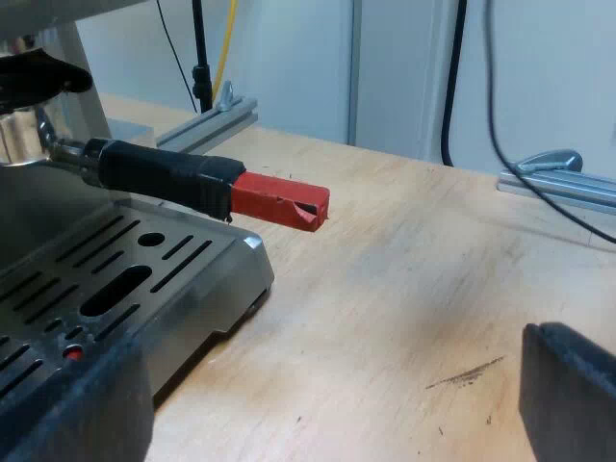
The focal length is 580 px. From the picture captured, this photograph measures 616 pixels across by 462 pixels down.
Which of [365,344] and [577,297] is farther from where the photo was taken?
[577,297]

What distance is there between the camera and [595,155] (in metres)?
1.207

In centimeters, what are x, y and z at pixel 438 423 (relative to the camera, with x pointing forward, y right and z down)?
(35.5, 7.4, 10.8)

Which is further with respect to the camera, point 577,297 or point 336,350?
point 577,297

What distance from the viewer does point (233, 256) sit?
15.93 inches

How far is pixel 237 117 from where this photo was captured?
0.724 metres

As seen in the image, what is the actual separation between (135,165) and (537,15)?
1.068 m

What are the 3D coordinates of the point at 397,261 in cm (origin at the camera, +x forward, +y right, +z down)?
(49.9, 7.0, 1.3)

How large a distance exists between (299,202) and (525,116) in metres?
1.105

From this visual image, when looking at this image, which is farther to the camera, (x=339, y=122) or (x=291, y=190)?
(x=339, y=122)

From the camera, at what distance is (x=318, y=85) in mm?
1291

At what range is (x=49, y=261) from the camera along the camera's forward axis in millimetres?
395

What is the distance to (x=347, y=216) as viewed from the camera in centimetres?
56.3

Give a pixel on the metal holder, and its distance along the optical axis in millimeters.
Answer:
[34,134], 294 millimeters

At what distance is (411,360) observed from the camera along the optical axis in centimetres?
40.0

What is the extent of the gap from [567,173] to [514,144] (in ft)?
2.389

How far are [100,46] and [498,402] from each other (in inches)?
47.65

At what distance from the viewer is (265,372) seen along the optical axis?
38.8cm
